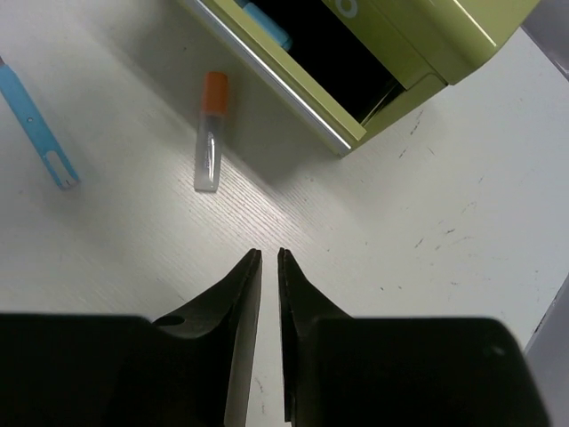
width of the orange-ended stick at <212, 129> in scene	2.3 centimeters.
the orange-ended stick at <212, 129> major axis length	12.1 centimeters.
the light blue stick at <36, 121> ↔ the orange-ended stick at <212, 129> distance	15.7 centimeters.
